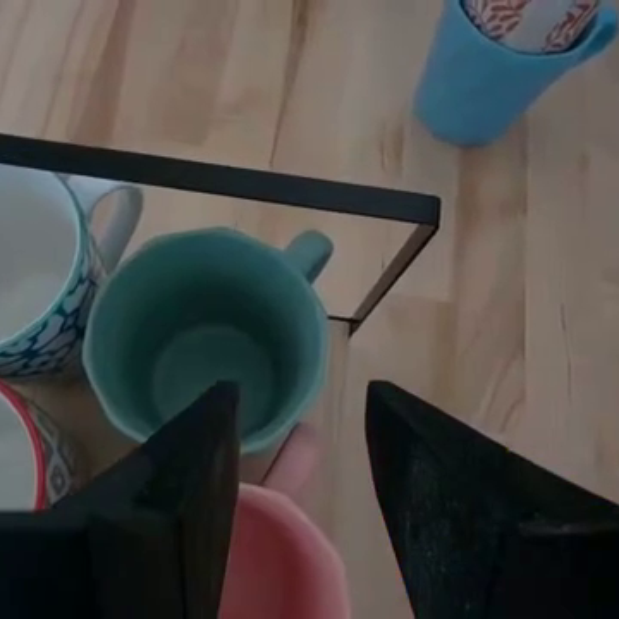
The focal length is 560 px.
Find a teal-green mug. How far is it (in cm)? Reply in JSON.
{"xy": [207, 315], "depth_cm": 28.5}
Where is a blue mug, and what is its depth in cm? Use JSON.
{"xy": [485, 79], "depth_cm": 34.7}
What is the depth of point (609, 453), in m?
0.344
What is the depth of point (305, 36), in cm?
43.1
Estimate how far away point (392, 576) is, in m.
0.314
